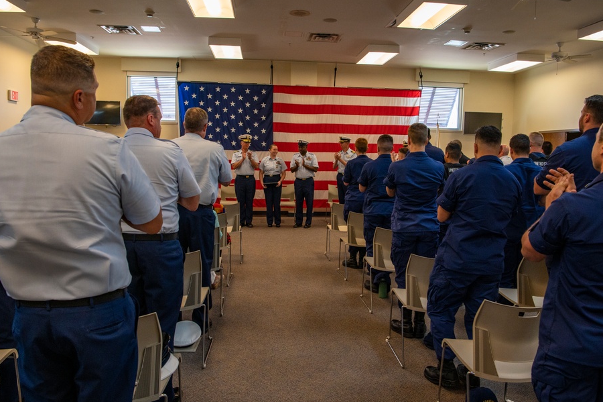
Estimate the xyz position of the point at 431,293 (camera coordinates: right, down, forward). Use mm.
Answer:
(911, 647, 2803)

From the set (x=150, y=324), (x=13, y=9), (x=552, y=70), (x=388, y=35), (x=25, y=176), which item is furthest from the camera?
(x=552, y=70)

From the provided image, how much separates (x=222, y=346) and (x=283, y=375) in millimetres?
687

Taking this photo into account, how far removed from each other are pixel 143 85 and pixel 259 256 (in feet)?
20.2

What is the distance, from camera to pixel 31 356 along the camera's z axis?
51.6 inches

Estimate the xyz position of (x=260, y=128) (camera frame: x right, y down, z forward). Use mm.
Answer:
(-976, -1716, 9610)

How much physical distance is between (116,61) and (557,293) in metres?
10.4

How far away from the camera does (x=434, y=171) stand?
3.68m

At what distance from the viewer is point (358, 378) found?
2881 mm

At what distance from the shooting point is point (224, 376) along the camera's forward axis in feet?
9.51

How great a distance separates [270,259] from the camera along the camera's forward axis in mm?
6046

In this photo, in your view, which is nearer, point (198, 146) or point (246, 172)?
point (198, 146)

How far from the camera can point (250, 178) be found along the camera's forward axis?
839cm

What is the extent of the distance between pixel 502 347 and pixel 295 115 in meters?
8.20

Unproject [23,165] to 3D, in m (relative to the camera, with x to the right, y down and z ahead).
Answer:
(-0.85, -0.11, 1.25)

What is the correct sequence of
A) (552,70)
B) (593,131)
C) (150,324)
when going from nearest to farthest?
(150,324) < (593,131) < (552,70)

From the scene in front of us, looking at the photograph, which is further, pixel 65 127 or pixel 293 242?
pixel 293 242

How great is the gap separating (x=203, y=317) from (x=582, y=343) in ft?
8.32

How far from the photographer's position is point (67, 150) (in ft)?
4.13

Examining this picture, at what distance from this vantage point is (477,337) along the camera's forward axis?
6.59ft

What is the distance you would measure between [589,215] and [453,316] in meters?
1.53

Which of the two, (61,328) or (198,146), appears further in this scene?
(198,146)

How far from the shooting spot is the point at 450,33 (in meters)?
7.13
